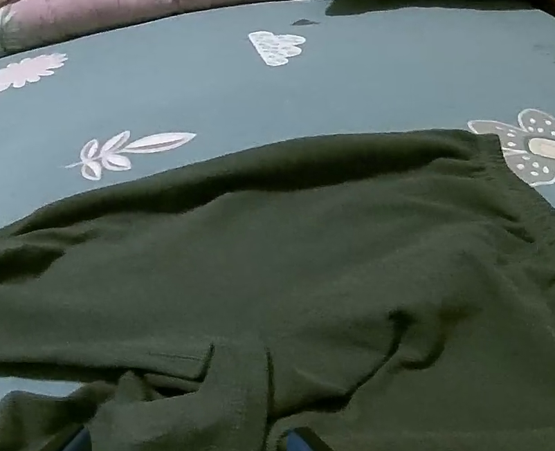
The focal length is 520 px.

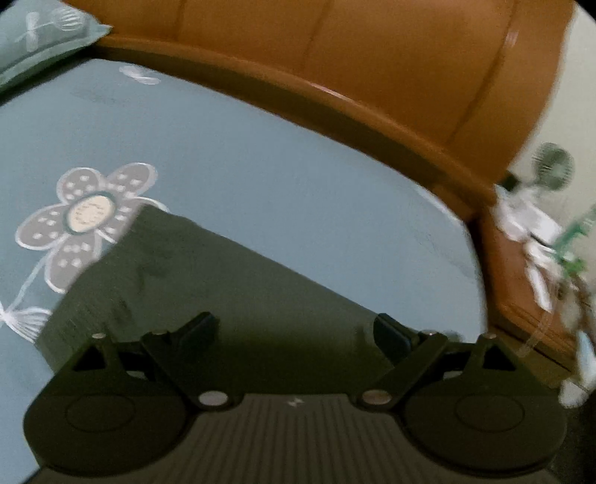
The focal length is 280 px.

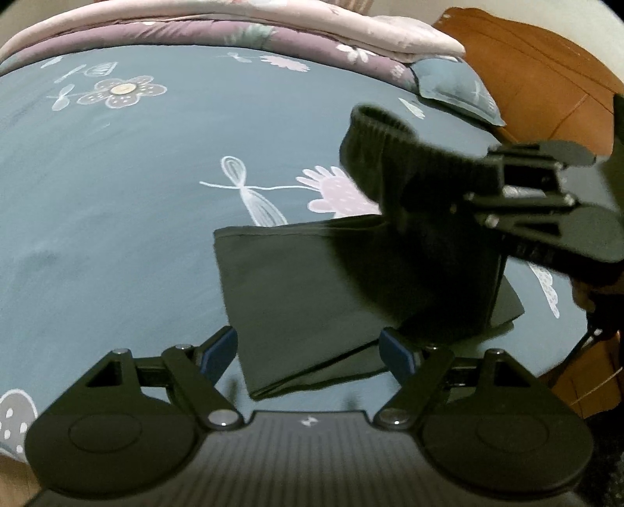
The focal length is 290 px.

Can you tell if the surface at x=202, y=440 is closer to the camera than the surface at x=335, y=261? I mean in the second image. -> yep
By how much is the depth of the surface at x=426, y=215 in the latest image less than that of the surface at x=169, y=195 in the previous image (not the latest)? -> 3.2 inches
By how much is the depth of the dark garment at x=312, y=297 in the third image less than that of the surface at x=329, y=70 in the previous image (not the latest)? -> 3.9 inches
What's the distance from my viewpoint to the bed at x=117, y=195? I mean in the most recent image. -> 10.0 inches
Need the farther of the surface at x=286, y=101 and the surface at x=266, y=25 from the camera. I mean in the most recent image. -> the surface at x=266, y=25
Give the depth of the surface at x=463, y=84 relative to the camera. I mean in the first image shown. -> 21.7 inches
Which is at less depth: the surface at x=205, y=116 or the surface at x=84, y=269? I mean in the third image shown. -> the surface at x=84, y=269
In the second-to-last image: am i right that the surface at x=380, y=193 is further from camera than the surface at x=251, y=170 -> yep
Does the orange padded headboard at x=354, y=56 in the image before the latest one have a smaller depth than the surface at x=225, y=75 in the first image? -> yep
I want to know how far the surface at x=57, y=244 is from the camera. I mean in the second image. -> 7.1 inches
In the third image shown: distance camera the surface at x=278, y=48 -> 29.7 inches
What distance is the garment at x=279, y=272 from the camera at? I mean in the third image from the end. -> 12.9 inches
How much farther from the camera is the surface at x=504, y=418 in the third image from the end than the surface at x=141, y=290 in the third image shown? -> 1.3 inches
